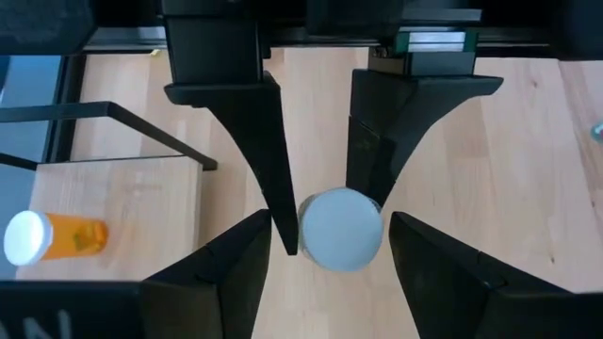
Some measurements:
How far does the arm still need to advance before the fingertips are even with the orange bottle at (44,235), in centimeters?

12.3 cm

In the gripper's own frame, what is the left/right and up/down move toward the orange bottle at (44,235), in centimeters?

22.9 cm to the left; 8.2 cm down

